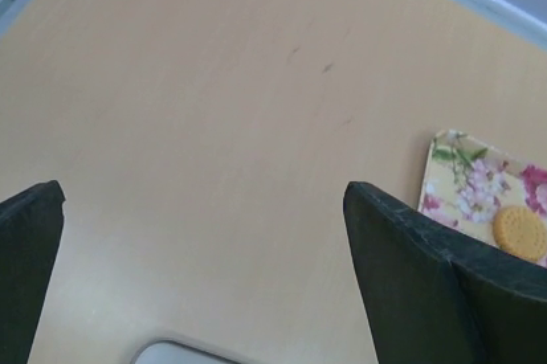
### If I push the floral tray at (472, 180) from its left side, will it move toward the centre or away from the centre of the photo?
away from the centre

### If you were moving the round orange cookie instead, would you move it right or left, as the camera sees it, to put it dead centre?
left

